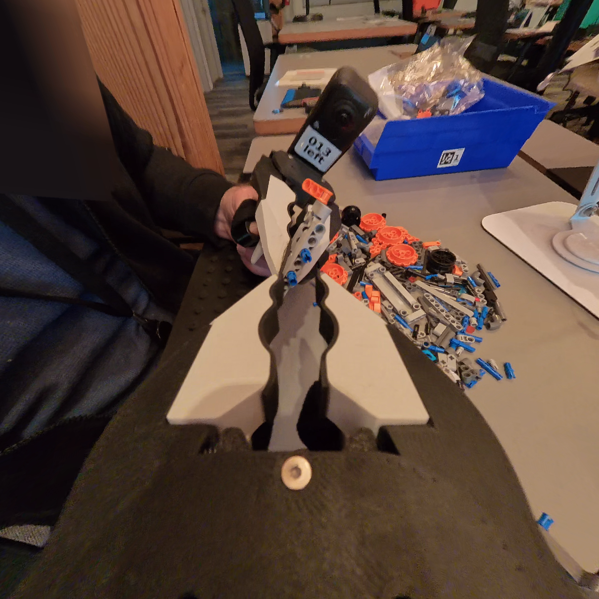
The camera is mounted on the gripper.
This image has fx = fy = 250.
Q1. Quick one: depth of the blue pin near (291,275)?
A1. ~154 millimetres

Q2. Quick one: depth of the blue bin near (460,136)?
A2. ~432 millimetres

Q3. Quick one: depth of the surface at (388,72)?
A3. ~519 millimetres

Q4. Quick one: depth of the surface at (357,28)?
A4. ~1389 millimetres

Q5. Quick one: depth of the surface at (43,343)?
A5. ~190 millimetres

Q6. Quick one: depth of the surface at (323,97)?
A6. ~205 millimetres

